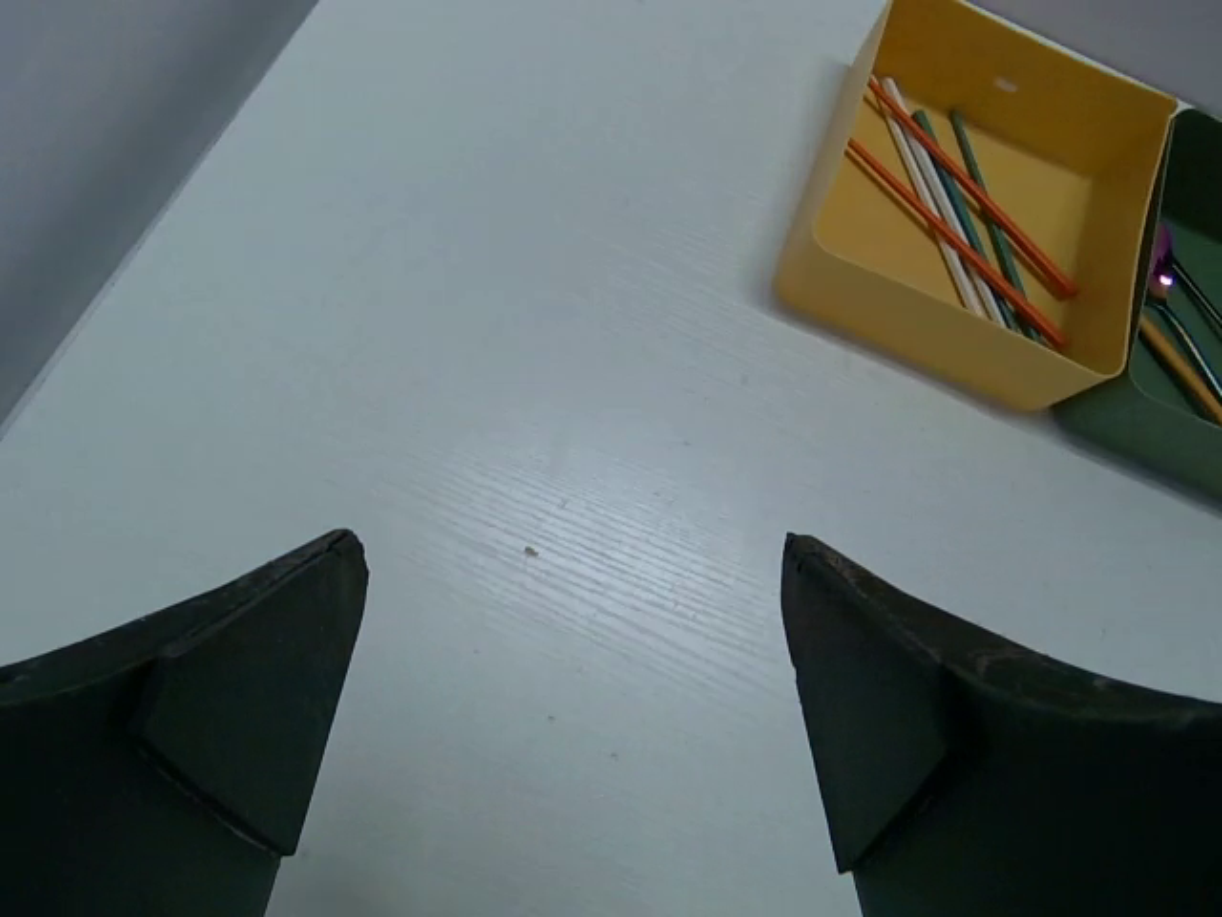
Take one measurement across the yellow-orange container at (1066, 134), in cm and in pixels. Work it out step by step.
Actual size ≈ 20.8 cm
Edges: (920, 365), (1060, 49)
Apparent size = √((1060 − 920)² + (365 − 49)²) = 346 px
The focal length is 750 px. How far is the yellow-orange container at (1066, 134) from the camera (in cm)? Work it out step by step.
Depth = focal length × actual size ÷ apparent size = 750 × 20.8 ÷ 346 = 45.1 cm
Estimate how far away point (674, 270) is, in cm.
43.2
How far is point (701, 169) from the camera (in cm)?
45.4
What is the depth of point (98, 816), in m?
0.07
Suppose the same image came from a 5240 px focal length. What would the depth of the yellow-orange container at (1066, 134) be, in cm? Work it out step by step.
Depth = focal length × actual size ÷ apparent size = 5240 × 20.8 ÷ 346 = 315.0 cm
